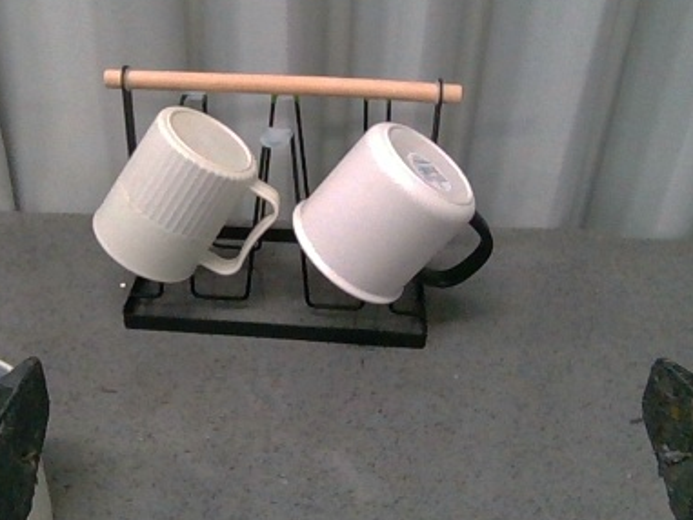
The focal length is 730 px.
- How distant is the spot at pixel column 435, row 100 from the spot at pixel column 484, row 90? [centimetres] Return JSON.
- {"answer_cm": 19.0}
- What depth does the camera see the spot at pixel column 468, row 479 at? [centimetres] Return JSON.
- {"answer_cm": 44.7}
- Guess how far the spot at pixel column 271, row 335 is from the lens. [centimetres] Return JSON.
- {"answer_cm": 53.8}
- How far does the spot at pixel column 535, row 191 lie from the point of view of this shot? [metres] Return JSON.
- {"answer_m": 0.698}
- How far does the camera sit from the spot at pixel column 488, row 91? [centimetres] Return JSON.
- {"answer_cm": 66.9}
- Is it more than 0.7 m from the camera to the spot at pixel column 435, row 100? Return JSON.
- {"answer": false}
